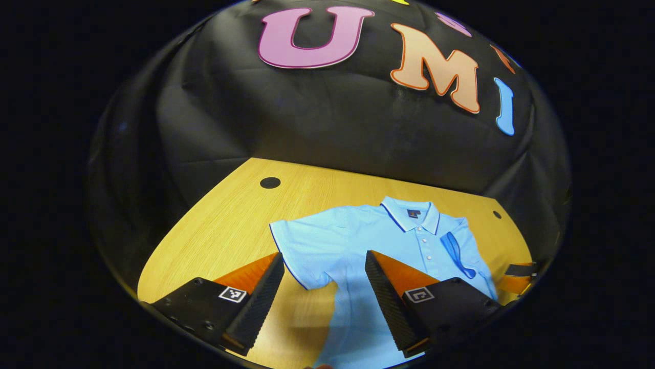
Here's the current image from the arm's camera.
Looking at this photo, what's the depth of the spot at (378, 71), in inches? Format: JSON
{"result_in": 11.6}
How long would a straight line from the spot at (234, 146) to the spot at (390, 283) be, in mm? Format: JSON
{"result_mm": 538}
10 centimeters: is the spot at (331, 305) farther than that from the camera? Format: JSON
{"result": true}
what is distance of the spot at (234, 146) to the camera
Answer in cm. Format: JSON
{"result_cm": 44.2}
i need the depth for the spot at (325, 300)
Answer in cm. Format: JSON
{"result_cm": 17.4}
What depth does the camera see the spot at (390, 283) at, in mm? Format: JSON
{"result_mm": 87}
